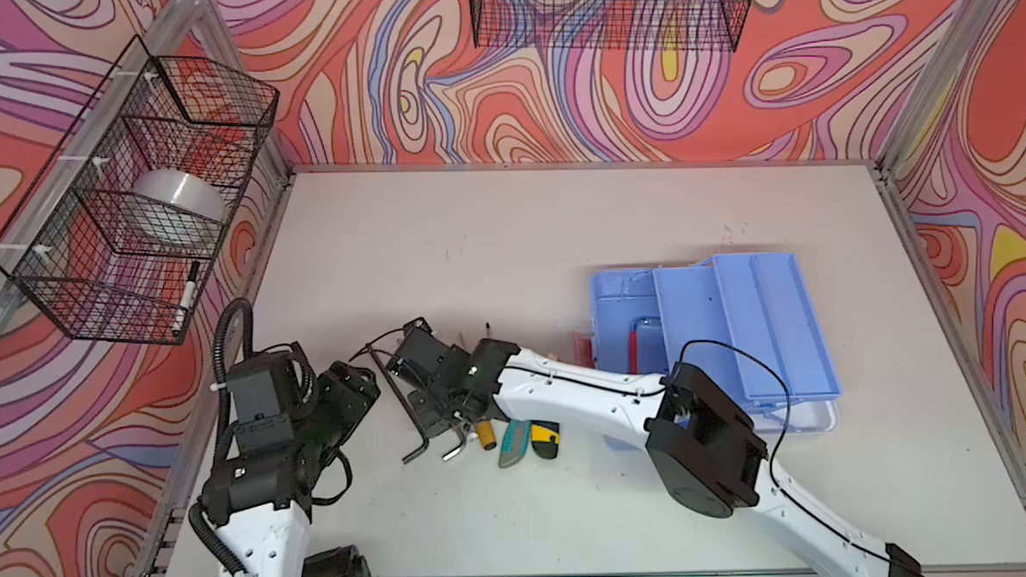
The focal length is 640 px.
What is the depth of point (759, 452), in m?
0.614
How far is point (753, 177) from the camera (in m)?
1.266
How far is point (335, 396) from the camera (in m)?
0.713
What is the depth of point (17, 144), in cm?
66.8
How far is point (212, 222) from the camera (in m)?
0.727
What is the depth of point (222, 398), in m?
0.595
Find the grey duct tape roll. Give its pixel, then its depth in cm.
(188, 191), 75.3 cm
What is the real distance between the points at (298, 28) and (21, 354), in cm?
61.6
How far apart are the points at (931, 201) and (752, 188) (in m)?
0.314
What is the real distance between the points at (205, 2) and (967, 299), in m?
1.300
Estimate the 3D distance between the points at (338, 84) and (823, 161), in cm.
95.0
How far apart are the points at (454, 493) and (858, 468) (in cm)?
55.3
